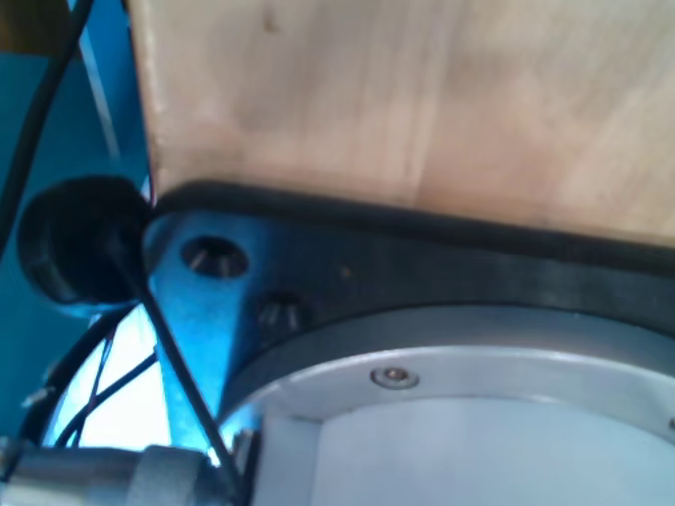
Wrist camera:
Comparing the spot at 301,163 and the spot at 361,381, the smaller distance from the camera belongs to the spot at 301,163.
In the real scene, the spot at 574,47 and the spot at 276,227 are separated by 5.0 cm, point to point.
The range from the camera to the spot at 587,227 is 12.2 cm.
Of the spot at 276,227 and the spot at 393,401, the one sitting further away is the spot at 393,401.
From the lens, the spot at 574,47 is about 9.8 cm away.
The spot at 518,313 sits 13.0 cm from the camera.
